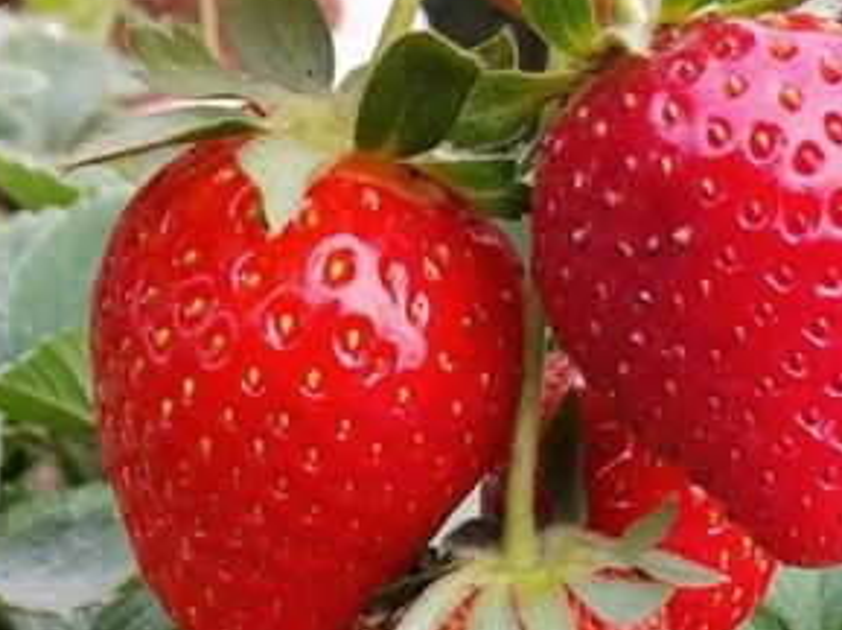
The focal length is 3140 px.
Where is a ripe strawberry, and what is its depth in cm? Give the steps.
Location: (756, 272)
Opposite edges: (691, 21), (831, 558)
Size in the image = √((831 - 691)² + (558 - 21)²) = 555 px
Real size ≈ 4.9 cm
Depth = focal length · real size / size in the image = 3140 · 4.9 / 555 = 27.7 cm
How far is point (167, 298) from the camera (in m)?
0.28
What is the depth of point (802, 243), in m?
0.28
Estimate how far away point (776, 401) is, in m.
0.28
